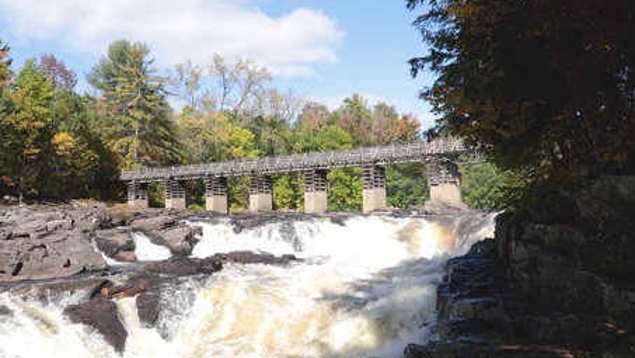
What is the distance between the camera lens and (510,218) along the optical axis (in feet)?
43.8

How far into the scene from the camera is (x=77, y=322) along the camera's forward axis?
13172 mm

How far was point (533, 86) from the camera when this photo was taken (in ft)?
35.0

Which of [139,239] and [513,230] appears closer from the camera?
[513,230]

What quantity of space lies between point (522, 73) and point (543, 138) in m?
1.53

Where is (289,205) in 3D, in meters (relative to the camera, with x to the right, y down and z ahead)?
(-3.55, 3.30, 58.66)

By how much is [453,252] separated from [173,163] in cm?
4106

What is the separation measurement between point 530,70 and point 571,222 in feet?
10.4

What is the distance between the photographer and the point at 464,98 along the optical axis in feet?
39.2

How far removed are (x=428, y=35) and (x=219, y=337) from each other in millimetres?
10851

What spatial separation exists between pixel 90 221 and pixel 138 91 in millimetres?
29691

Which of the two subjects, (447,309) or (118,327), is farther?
(118,327)

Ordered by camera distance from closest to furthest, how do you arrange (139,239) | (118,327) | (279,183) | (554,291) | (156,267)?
1. (554,291)
2. (118,327)
3. (156,267)
4. (139,239)
5. (279,183)

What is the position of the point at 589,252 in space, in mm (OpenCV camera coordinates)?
(4684, 1278, 8815)

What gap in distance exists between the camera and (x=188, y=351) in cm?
1304

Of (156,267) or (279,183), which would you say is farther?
(279,183)

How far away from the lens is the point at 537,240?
10490 millimetres

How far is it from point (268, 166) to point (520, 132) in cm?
3453

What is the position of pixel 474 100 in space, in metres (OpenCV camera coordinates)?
(3.65, -1.84, 11.78)

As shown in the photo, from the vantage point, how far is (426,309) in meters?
12.6

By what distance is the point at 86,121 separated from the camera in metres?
49.6

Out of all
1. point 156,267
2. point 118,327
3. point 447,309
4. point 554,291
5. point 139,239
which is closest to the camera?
point 554,291

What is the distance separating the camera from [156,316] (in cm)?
1405
